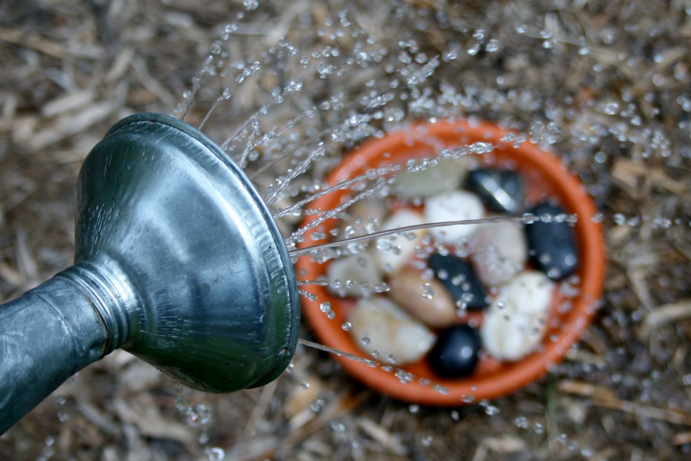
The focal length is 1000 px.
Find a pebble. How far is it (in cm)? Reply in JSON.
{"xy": [517, 316], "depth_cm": 52.9}
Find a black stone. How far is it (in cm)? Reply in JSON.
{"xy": [551, 242], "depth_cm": 54.1}
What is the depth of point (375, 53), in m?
0.598
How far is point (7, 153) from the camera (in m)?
0.573
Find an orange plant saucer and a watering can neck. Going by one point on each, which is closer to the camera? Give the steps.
Orange plant saucer: at (538, 186), depth ≈ 55.3 cm
Watering can neck: at (106, 298), depth ≈ 36.6 cm
Depths: 36.6 < 55.3
Closer: watering can neck
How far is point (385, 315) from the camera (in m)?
0.530
